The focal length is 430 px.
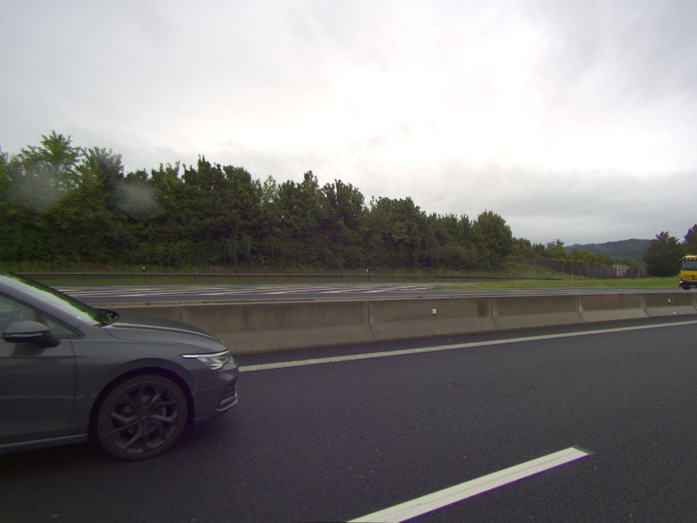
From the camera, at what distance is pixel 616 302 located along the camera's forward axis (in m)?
13.1

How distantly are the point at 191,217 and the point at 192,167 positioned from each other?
6.41 meters

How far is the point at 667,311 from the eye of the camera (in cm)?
1451

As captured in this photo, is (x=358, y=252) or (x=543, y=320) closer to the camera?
(x=543, y=320)

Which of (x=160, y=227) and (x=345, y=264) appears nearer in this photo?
(x=160, y=227)

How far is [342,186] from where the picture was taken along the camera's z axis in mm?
55875

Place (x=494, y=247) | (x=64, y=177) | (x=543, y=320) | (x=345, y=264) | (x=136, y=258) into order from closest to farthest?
(x=543, y=320) → (x=64, y=177) → (x=136, y=258) → (x=345, y=264) → (x=494, y=247)

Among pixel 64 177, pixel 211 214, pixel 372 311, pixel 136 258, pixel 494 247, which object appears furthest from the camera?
pixel 494 247

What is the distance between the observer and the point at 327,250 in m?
50.2

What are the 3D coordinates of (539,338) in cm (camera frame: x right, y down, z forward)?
(402, 155, 902)

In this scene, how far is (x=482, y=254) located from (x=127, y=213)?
54548 millimetres

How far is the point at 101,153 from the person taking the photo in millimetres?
39824

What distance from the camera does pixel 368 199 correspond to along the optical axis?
62.1 meters

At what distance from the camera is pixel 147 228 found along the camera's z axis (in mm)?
38380

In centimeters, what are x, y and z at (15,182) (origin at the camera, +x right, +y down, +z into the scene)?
(-2450, -555, 3148)

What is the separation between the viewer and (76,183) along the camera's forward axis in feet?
133

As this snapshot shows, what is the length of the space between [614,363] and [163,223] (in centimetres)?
3839

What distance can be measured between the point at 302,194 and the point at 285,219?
14.2 ft

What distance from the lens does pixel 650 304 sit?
46.6ft

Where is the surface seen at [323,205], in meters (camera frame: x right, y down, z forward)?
(-3.12, -6.67, 52.63)

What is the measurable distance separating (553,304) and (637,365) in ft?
16.7

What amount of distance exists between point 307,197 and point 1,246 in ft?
94.4

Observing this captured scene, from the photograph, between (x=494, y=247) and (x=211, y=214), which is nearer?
(x=211, y=214)
